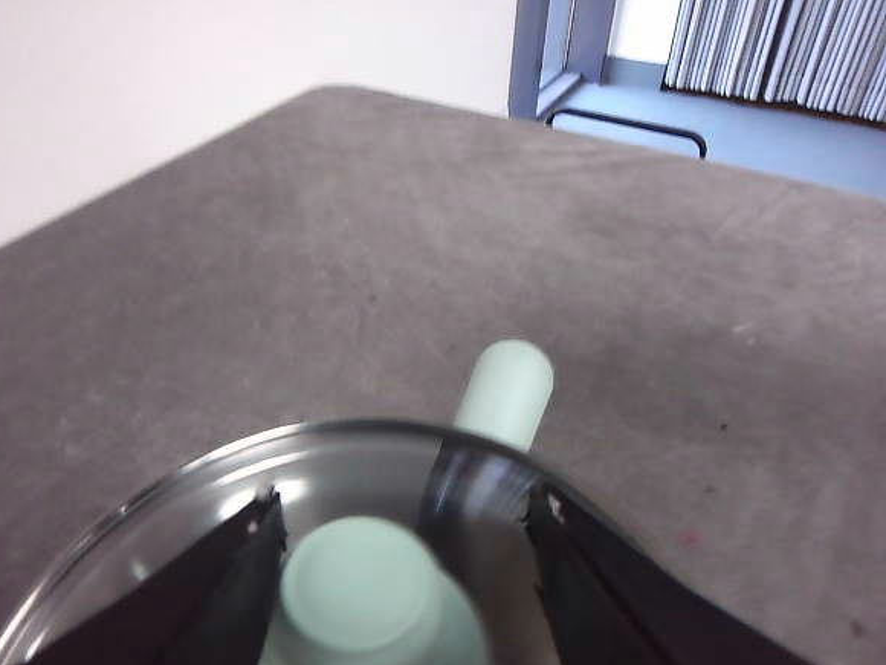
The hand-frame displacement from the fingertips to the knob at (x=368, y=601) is 8 mm to the left, 11 mm down and 11 mm back.
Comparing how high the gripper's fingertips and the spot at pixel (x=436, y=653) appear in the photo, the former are higher.
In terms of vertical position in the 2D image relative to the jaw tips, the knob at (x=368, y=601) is further down.
